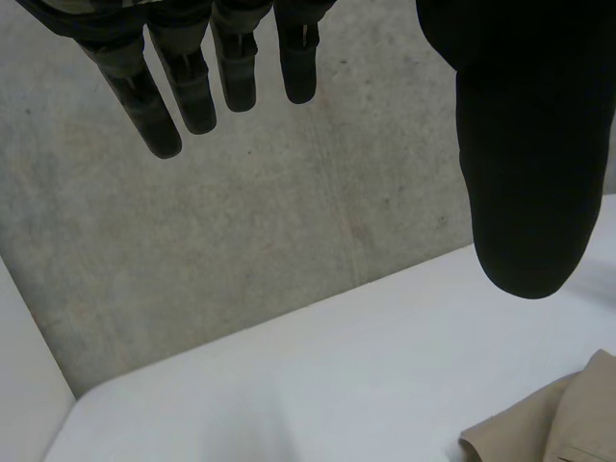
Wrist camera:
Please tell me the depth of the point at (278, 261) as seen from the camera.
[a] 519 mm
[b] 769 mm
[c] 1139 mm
b
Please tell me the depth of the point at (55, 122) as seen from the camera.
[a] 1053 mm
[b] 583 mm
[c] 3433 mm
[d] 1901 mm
b
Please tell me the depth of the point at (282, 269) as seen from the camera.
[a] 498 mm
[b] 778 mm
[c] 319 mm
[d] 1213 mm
b
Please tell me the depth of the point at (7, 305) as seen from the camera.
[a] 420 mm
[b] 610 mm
b
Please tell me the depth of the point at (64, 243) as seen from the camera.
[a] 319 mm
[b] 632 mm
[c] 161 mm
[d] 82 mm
b
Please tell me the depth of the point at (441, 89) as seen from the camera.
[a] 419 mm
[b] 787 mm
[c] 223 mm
b
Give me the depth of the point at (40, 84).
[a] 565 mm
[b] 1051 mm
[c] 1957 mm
a
